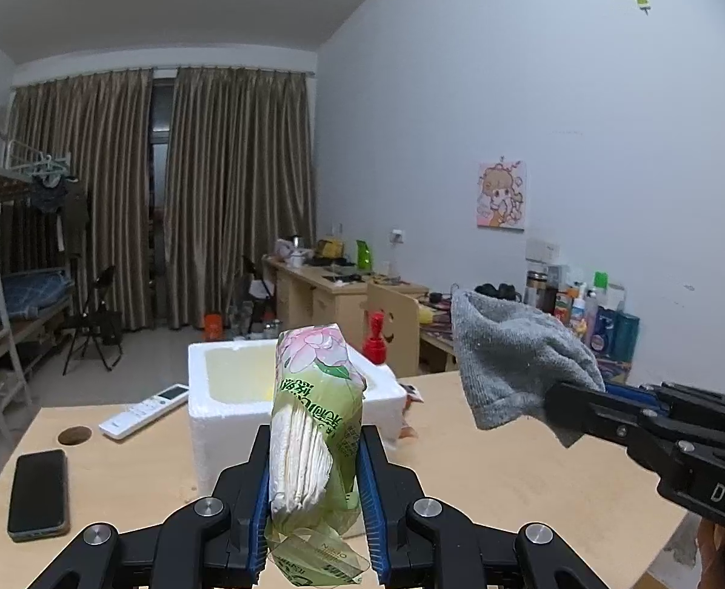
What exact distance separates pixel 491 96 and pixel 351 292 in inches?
46.49

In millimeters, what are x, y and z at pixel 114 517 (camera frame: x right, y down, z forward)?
(-251, 225, 270)

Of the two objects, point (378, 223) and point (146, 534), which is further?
point (378, 223)

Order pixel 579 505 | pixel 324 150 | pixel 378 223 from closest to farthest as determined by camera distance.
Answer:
pixel 579 505 → pixel 378 223 → pixel 324 150

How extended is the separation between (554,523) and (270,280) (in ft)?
10.148

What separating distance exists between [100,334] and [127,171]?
1.554m

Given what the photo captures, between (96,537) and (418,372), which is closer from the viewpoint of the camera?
(96,537)

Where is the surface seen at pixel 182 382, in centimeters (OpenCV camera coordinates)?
(-118.1, 56.5, 220.0)

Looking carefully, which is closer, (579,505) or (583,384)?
(583,384)

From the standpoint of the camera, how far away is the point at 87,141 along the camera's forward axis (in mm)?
2626

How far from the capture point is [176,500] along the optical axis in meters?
0.322

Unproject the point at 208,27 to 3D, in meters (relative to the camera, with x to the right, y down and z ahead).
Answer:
(-1.330, -2.624, 2.675)

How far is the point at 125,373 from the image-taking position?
219.4cm

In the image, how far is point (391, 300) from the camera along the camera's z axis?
1.209 meters

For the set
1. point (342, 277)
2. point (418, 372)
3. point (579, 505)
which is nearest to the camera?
point (579, 505)

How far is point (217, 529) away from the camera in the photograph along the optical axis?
0.215 feet

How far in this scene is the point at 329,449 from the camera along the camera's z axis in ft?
0.317

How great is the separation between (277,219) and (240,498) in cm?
368.4

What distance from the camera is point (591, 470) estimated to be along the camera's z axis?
42.8cm

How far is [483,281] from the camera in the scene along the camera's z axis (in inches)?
64.77

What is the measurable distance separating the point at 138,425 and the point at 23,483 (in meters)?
0.202

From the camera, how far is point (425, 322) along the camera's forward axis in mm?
1177

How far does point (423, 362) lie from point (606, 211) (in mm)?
838
